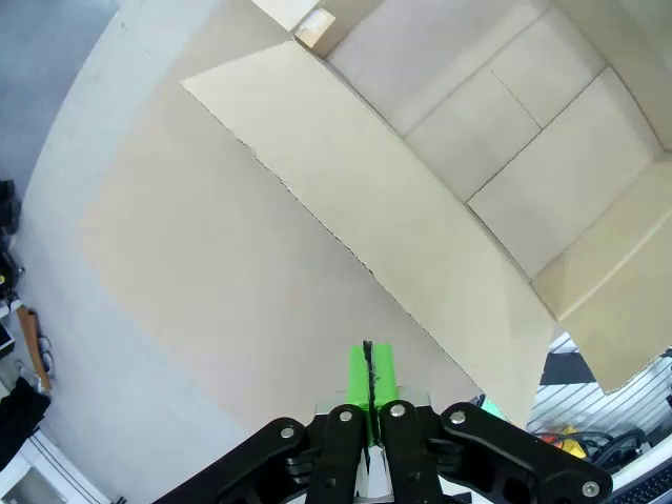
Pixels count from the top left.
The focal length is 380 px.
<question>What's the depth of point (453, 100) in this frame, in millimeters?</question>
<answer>372</answer>
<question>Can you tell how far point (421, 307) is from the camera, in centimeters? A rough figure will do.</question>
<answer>23</answer>
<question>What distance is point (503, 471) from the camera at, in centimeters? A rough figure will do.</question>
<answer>8</answer>
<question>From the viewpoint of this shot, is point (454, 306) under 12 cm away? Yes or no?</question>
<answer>No.</answer>
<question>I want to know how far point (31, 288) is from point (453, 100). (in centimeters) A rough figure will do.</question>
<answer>263</answer>
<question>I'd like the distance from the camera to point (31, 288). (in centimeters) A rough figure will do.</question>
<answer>190</answer>
